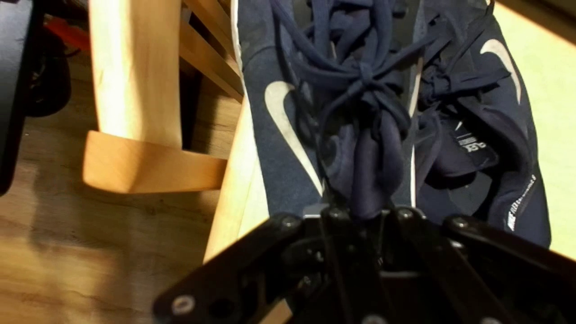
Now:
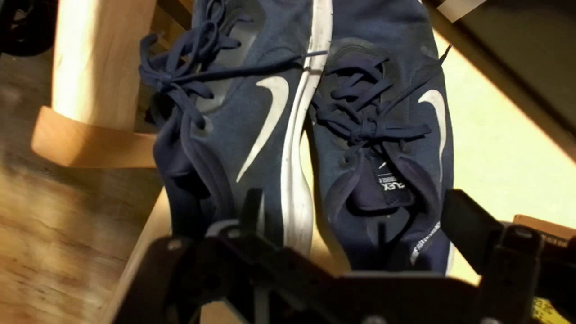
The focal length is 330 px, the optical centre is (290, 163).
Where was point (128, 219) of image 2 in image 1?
[164, 271]
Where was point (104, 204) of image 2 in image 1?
[136, 260]
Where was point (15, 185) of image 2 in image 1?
[46, 259]
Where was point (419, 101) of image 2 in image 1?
[481, 52]
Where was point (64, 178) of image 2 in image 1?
[92, 242]
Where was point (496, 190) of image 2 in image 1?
[575, 138]
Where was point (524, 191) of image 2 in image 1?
out of view
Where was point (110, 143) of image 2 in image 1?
[163, 162]
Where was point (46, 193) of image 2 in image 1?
[78, 261]
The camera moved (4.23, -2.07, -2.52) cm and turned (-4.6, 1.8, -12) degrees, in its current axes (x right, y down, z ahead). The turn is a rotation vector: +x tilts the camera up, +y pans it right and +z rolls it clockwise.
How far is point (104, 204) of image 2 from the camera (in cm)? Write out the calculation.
In image 1: (136, 260)
Lens distortion: small
With the camera's turn undone = (136, 260) rotated by (4.6, -1.8, 12) degrees = (112, 198)
Disparity in x = 112 − 104 = 8 px, too small to triangulate
Depth by eye ≈ 124.2 cm
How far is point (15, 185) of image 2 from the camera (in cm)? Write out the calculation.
In image 1: (46, 259)
Lens distortion: small
With the camera's turn undone = (46, 259) rotated by (4.6, -1.8, 12) degrees = (21, 179)
Disparity in x = 21 − 15 = 6 px, too small to triangulate
Depth by eye ≈ 122.3 cm
